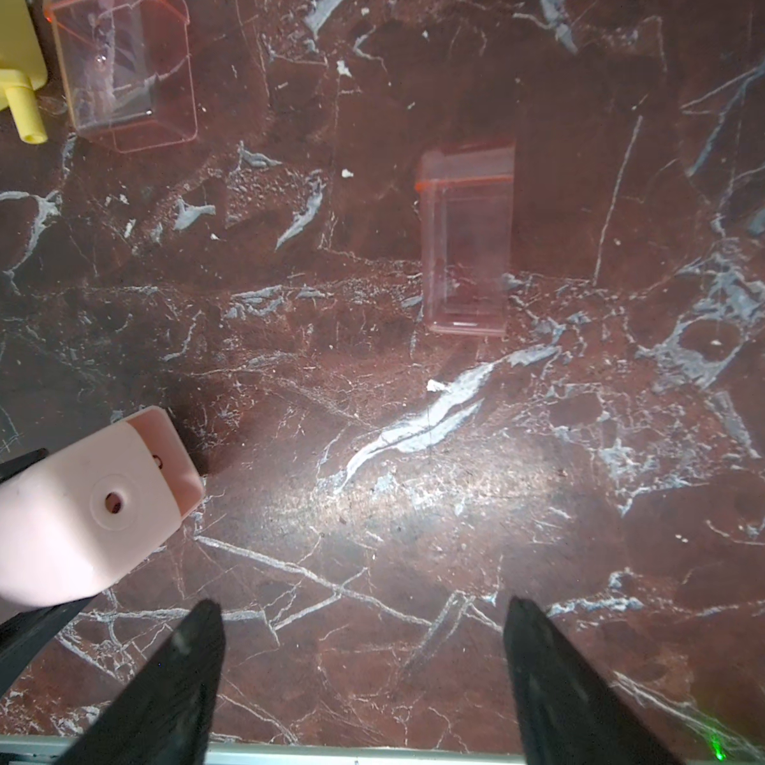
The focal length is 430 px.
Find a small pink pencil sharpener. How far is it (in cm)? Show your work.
Pixel: (68, 524)
Edge pixels: (54, 453), (120, 579)
Apparent span = √((120 - 54)² + (579 - 453)²) = 142 px
Physical span ≈ 5.2 cm
Depth = focal length × physical span / apparent span = 430 × 5.2 / 142 = 15.7 cm
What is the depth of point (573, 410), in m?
0.194
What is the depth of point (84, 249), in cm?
24.2
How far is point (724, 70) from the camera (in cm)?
15.7
